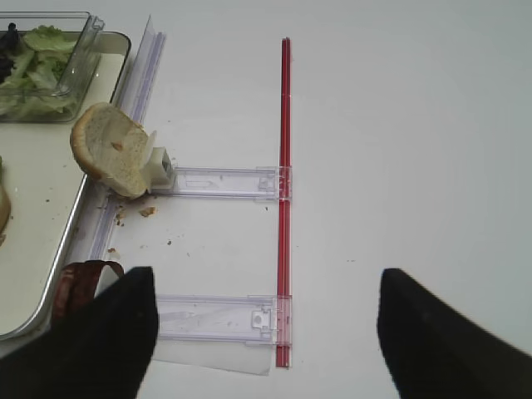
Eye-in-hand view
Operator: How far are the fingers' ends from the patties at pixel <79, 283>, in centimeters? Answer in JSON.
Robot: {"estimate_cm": 21.6}
